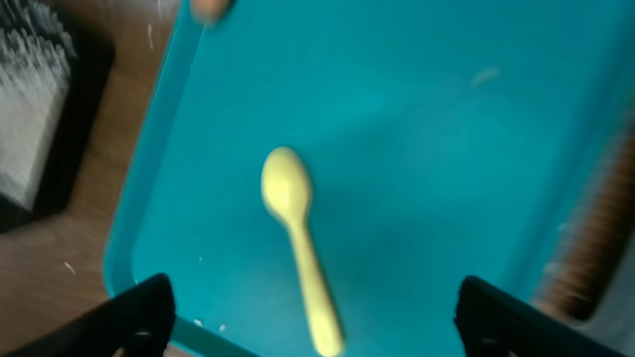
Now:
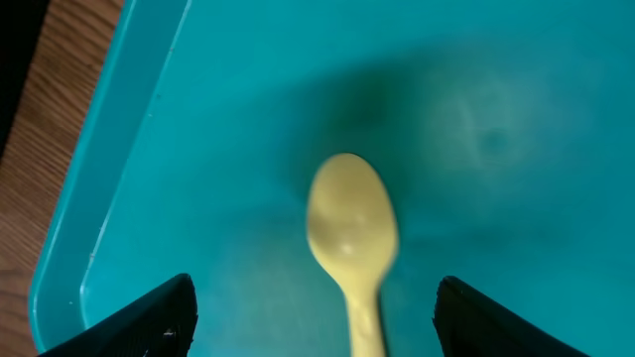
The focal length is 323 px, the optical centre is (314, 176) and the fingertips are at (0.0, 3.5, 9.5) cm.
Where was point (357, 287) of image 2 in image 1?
[293, 211]
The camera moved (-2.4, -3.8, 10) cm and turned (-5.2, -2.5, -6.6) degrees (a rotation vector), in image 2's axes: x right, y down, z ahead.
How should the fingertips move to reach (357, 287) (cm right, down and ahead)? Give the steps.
Match in image 1: (293, 211)
Lens distortion: small
With the camera's turn undone = (293, 211) rotated by (5.2, 2.5, 6.6) degrees = (305, 180)
Parallax in y = 180 - 287 = -107 px
Pixels from centre = 180 - 176 = 4 px
Depth = (focal length * move down - pixels from centre * move ahead) / parallax = (323 * (-3.8) - 4 * 10) / (-107) = (-1227.4 - 40) / (-107) = -1267.4 / (-107) = 11.8 cm
Right of the camera = (x - centre x) * depth / focal length = (357 - 314) * 11.8 / 323 = 1.6 cm
Down from the camera = (y - centre y) * depth / focal length = (287 - 176) * 11.8 / 323 = 4.1 cm
Offset = (right, down, depth) - fingertips = (1.6, 4.1, 11.8) - (0.0, 3.5, 9.5) = (1.6, 0.6, 2.3) cm
Would the fingertips close on that exact spot? no
